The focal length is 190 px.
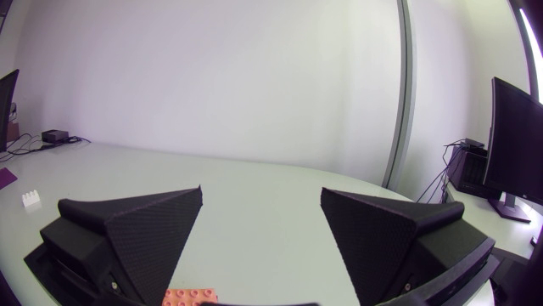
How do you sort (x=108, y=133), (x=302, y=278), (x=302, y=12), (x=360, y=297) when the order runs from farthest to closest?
1. (x=108, y=133)
2. (x=302, y=12)
3. (x=302, y=278)
4. (x=360, y=297)

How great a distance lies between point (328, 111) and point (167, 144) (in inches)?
27.91

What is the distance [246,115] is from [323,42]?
0.450 meters

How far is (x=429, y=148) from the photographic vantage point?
33.80 inches

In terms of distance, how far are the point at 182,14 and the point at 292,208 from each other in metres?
0.854

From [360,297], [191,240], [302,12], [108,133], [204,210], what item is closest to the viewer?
[360,297]

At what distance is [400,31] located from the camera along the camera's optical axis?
1.614 feet

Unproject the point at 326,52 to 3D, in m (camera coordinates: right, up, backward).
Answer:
(0.260, 0.381, -0.721)

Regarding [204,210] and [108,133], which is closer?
[204,210]

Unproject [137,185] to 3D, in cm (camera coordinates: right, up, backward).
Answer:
(-35.4, -11.9, -44.9)

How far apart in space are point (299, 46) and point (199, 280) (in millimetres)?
808

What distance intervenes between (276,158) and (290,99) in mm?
253

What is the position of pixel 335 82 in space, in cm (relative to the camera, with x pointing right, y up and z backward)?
(30.1, 25.4, -75.2)

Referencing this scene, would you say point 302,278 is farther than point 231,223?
No

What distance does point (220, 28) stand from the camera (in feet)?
2.223

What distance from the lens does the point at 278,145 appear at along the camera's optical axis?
80.0 cm

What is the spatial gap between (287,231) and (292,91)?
554 mm

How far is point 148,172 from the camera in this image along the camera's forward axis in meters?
0.551

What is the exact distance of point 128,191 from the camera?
1.338ft

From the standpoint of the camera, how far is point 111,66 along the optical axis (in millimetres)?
672

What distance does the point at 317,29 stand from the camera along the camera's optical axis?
696mm

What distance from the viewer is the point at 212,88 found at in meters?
0.734

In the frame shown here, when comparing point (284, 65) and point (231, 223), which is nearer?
point (231, 223)
